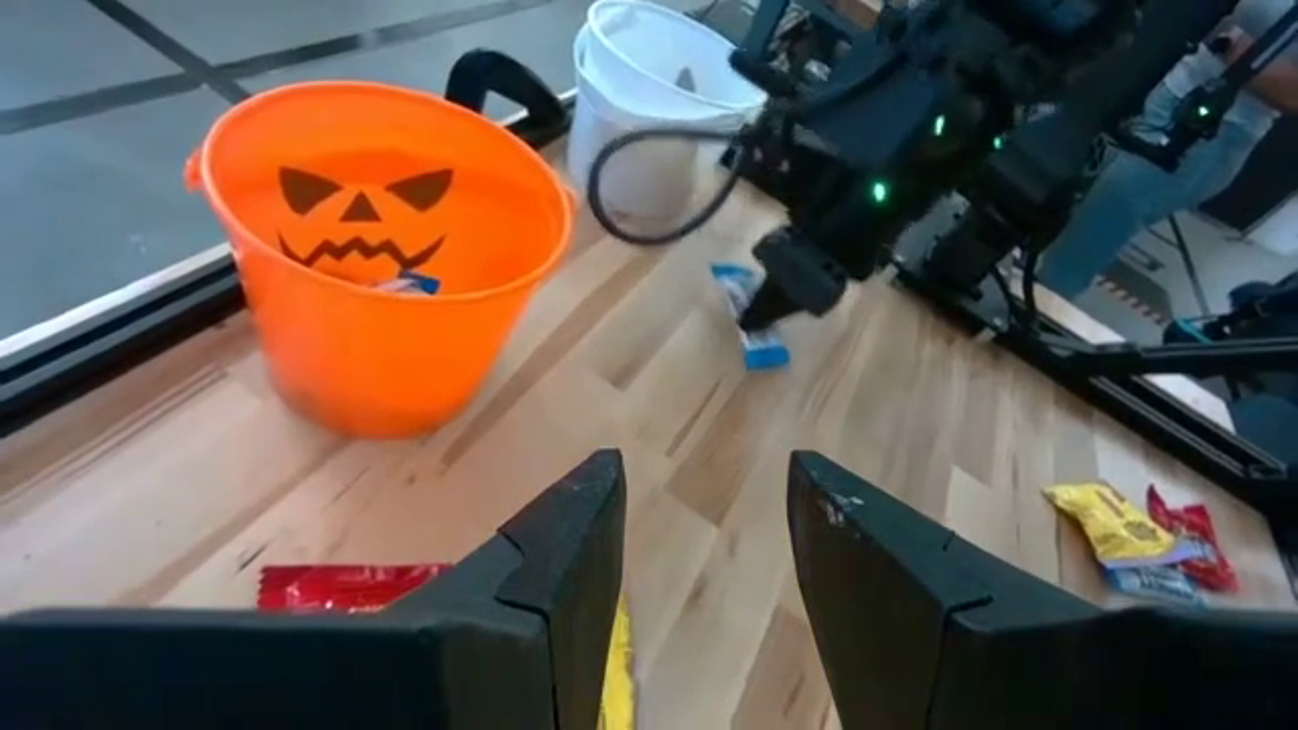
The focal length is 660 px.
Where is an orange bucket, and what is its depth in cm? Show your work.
Position in the image: (368, 185)
Edge pixels: (271, 373), (443, 100)
Size in the image = sqrt((443 - 271)**2 + (373 - 100)**2) = 323 px
Real size ~ 15.5 cm
Depth = focal length * real size / size in the image = 660 * 15.5 / 323 = 31.7 cm
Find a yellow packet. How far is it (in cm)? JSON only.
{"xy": [1132, 544], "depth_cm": 47.5}
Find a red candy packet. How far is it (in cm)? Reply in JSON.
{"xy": [1187, 520], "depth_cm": 52.0}
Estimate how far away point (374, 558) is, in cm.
28.7
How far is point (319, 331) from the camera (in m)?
0.256
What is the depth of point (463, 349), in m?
0.286
